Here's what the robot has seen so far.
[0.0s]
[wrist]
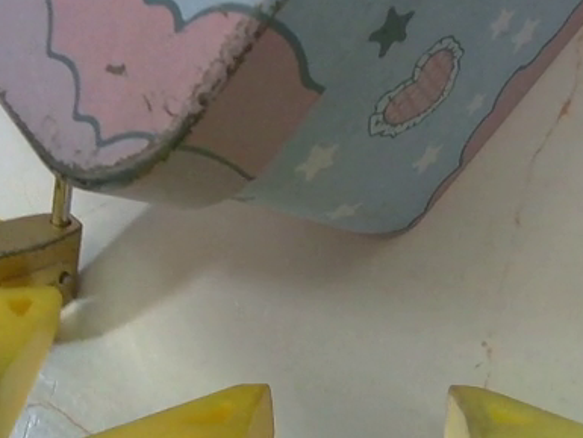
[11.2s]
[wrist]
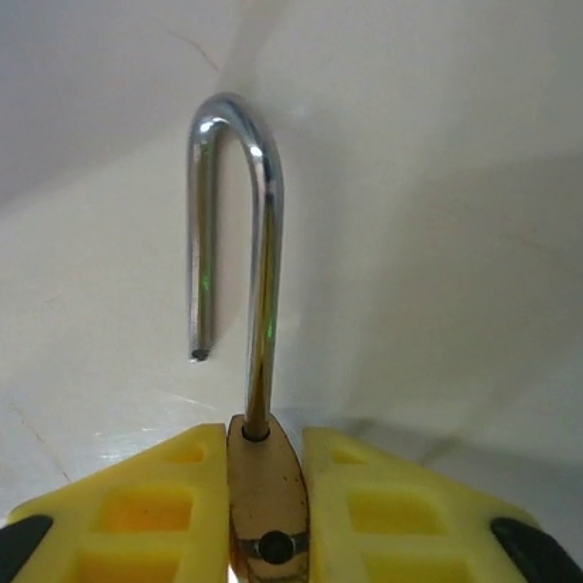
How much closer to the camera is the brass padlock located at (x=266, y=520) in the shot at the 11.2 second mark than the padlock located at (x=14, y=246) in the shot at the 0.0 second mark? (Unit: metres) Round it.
0.06 m
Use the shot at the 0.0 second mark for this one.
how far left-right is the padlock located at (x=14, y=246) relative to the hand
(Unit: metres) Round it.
Left: 0.08 m
